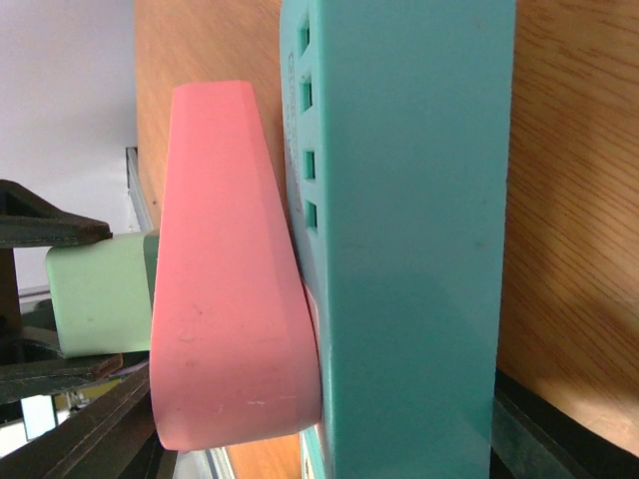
Find the depth of the point at 618,134. Tell me briefly.
It's roughly 6.4 cm from the lens.
Does the point at 244,453 fall at a range of less than 59 cm from the camera? (yes/no)
Yes.
Pick the nearer of the point at 108,138 and the point at 505,433. Tell me briefly.
The point at 505,433 is closest.
What's the additional depth of the point at 159,56 compared with the point at 81,221? Tell me briefly.
21.4 cm farther.
How far is the point at 289,308 from me, looking through this camera? Tell me briefly.
It's about 7.8 cm away.
Calculate the distance from the point at 505,433 to the point at 159,56. Tell me briefly.
~38.9 cm
